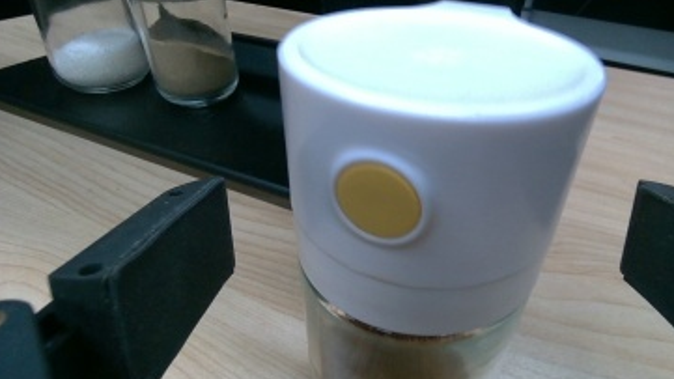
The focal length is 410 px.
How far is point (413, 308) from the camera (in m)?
0.074
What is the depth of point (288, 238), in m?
0.212
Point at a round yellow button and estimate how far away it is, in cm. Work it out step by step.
Position in the image: (379, 204)
Edge pixels: (347, 168), (409, 230)
Span in the image = √((409 - 347)² + (230 - 168)²) = 88 px
True span ≈ 1.4 cm
Distance from the camera = focal length · true span / span in the image = 410 · 1.4 / 88 = 6.5 cm
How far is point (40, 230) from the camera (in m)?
0.209
